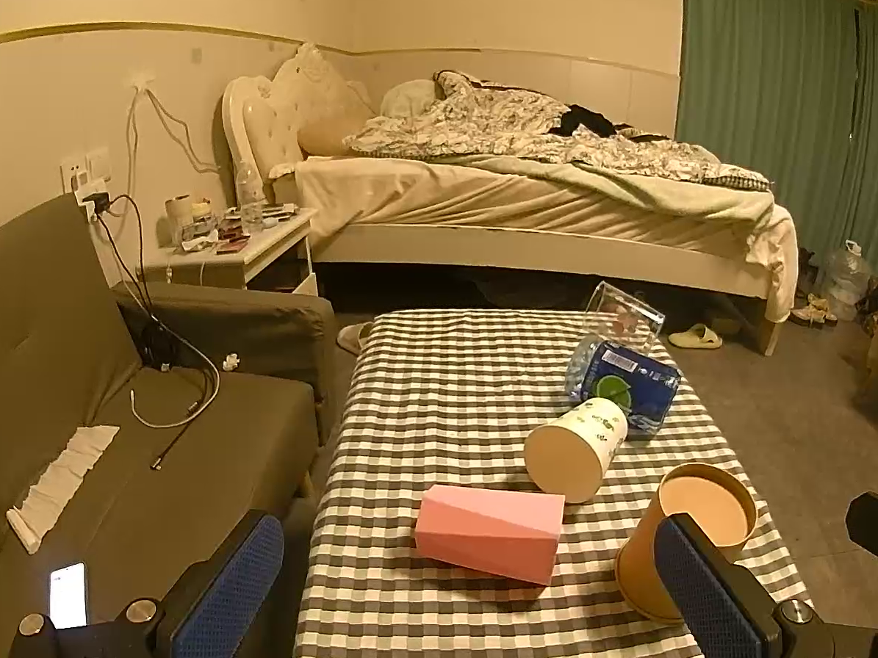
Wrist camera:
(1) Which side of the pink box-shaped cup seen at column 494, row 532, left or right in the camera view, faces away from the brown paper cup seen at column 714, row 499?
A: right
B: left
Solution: B
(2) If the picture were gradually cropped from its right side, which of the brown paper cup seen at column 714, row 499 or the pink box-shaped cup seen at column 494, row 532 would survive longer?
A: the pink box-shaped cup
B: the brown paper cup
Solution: A
